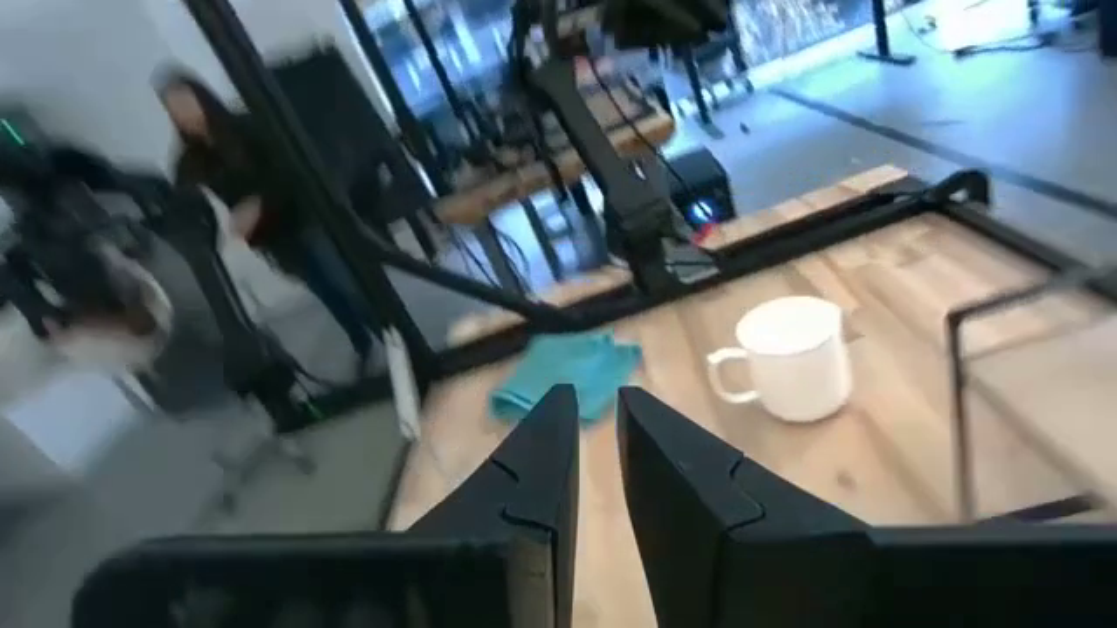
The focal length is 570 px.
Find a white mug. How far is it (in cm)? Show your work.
Pixel: (789, 330)
Edge pixels: (779, 299), (779, 417)
Apparent span = 417 - 299 = 118 px
Physical span ~ 11.0 cm
Depth = focal length * physical span / apparent span = 570 * 11.0 / 118 = 53.1 cm
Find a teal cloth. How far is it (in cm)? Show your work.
Pixel: (583, 360)
Edge pixels: (510, 377), (629, 377)
Apparent span = 629 - 510 = 119 px
Physical span ~ 15.6 cm
Depth = focal length * physical span / apparent span = 570 * 15.6 / 119 = 74.7 cm
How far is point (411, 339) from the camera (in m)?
0.824
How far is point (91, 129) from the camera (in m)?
3.277
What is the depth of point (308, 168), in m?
0.711
